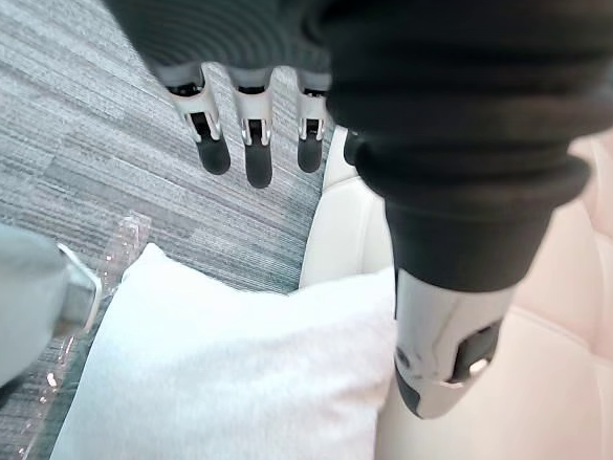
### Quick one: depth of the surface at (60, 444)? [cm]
Its depth is about 28.8 cm.

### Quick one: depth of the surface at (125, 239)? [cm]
Its depth is about 45.8 cm.

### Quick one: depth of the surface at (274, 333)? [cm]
Its depth is about 25.4 cm.

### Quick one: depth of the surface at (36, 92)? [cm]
Its depth is about 43.9 cm.

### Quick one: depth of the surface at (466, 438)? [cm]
Its depth is about 24.5 cm.

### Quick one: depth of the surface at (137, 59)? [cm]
Its depth is about 53.0 cm.

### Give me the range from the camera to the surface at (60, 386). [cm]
38.2 cm.

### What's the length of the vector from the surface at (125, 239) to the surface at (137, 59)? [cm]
They're about 30.0 cm apart.

